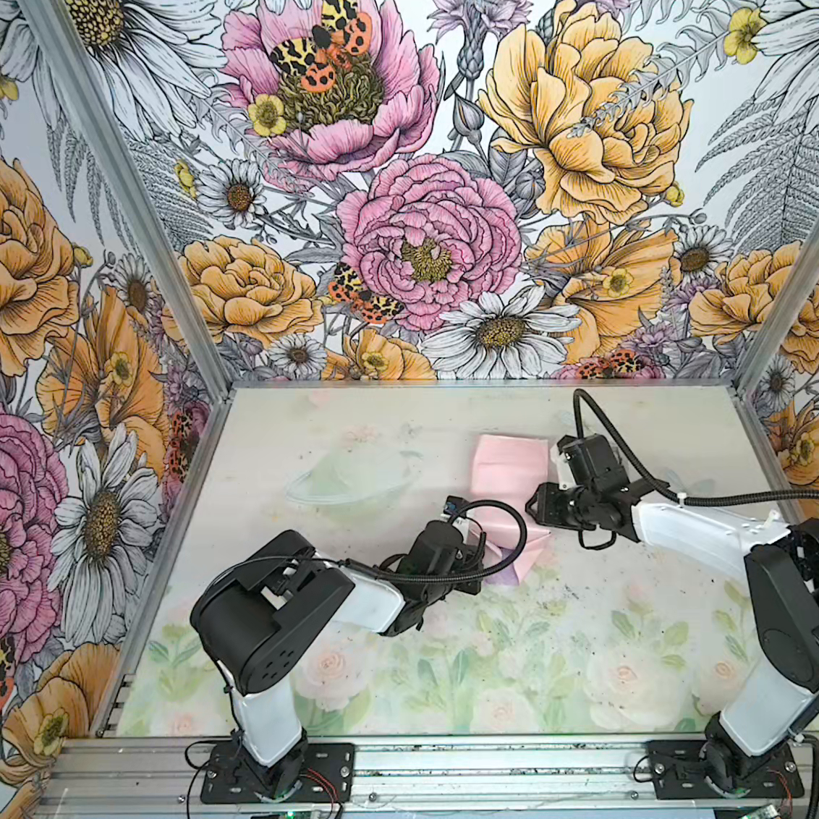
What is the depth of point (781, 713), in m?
0.569
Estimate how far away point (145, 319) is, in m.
0.999
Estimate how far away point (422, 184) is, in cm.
95.0
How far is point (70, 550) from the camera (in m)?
0.795
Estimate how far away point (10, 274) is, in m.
0.695
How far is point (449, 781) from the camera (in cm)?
75.4
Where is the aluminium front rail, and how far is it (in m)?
(81, 775), 0.765 m
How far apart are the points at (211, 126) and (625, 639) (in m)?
1.049
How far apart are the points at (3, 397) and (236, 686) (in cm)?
49.3
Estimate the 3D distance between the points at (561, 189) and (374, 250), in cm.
35.8
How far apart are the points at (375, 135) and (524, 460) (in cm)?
60.3
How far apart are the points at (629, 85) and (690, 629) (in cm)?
85.4
